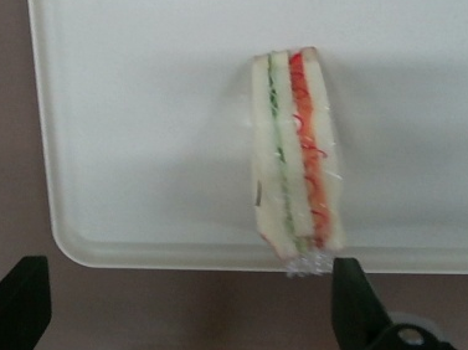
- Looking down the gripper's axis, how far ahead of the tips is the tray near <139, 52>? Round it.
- 21 cm
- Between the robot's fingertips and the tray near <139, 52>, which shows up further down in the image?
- The robot's fingertips
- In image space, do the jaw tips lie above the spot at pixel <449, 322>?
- Yes
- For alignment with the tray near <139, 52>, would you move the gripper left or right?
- Left
